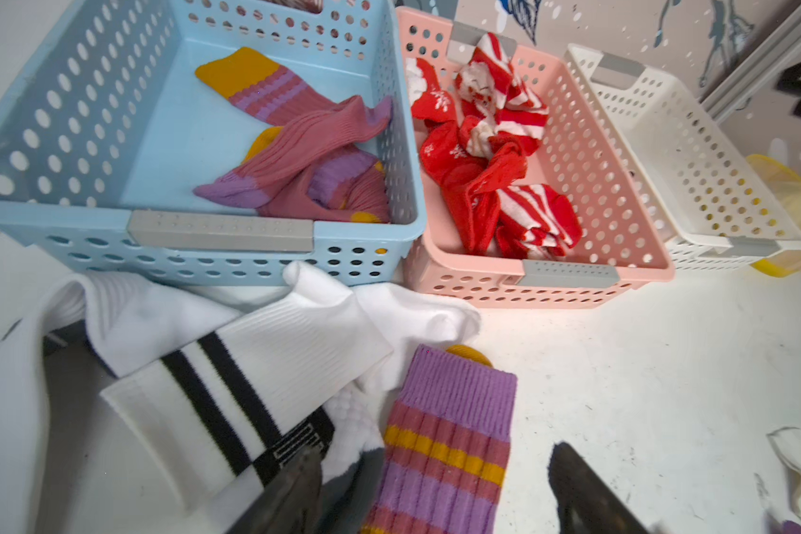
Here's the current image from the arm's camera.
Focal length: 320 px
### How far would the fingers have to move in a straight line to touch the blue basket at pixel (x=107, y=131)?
About 29.1cm from the blue basket at pixel (x=107, y=131).

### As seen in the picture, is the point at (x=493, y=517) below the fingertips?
Yes.

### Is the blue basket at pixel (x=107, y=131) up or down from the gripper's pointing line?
Move the gripper up.

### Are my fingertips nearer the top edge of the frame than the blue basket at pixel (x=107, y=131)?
No.

